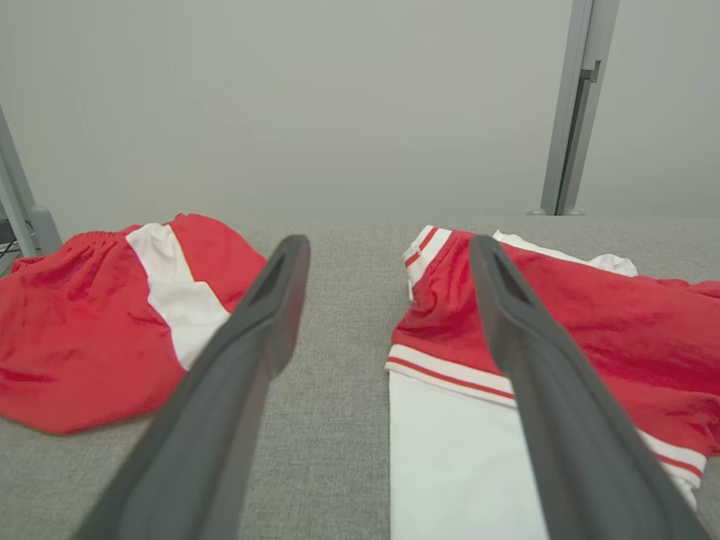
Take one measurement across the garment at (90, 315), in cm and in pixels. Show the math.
Real span ≈ 15.1 cm
Edges: (12, 419), (160, 224)
Apparent span = √((160 - 12)² + (419 - 224)²) = 245 px
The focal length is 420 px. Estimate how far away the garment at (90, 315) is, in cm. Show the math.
Distance = focal length · real span / apparent span = 420 · 15.1 / 245 = 25.9 cm
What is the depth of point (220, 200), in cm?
76.7
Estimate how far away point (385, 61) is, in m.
0.656
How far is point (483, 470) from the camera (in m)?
0.198
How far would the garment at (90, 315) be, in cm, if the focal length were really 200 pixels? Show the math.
Distance = focal length · real span / apparent span = 200 · 15.1 / 245 = 12.3 cm
